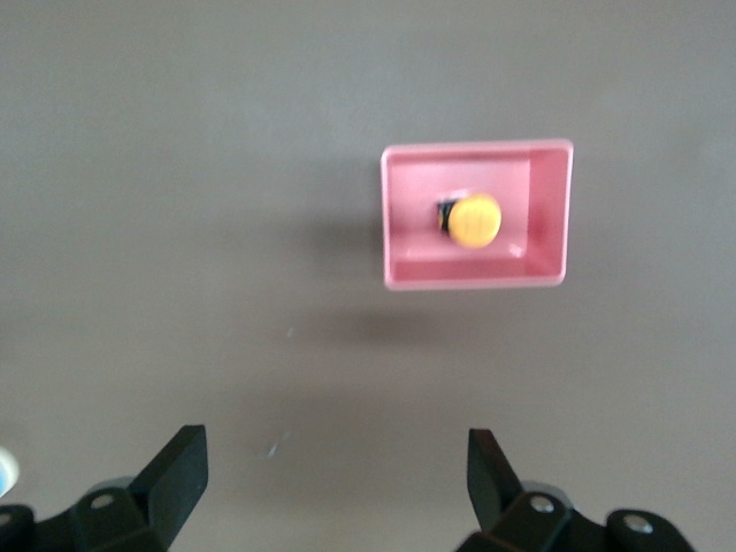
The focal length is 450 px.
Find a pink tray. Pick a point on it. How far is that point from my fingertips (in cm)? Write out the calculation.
Where the fingertips would meet: at (341, 439), depth ≈ 16.4 cm
Pink tray: at (524, 175), depth ≈ 40.5 cm
Forward = object depth - fingertip depth = 40.5 - 16.4 = 24.1 cm
Right of the fingertips ≈ 15.1 cm
Down from the fingertips ≈ -15.3 cm
Straight-line distance = √(forward² + right² + down²) = √(24.1² + 15.1² + (-15.3)²) = 32.3 cm
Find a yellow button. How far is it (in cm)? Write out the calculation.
Pixel: (474, 221)
Edge pixels: (447, 221), (500, 221)
Span in pixels = 500 - 447 = 53 px
Real span ≈ 3.9 cm
Depth = focal length · real span / span in pixels = 450 · 3.9 / 53 = 33.1 cm
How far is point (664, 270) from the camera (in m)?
0.424
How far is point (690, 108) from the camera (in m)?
0.391
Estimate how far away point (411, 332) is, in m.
0.440
